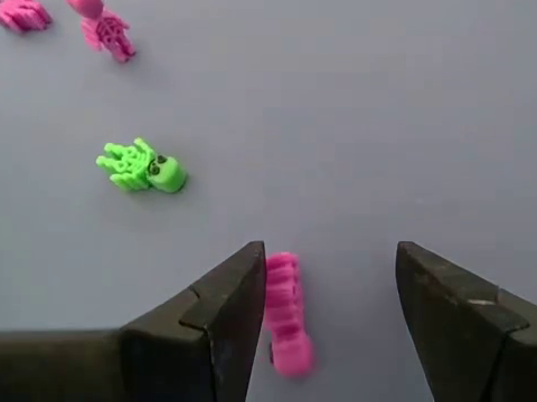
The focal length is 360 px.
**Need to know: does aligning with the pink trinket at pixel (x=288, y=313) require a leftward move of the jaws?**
Yes.

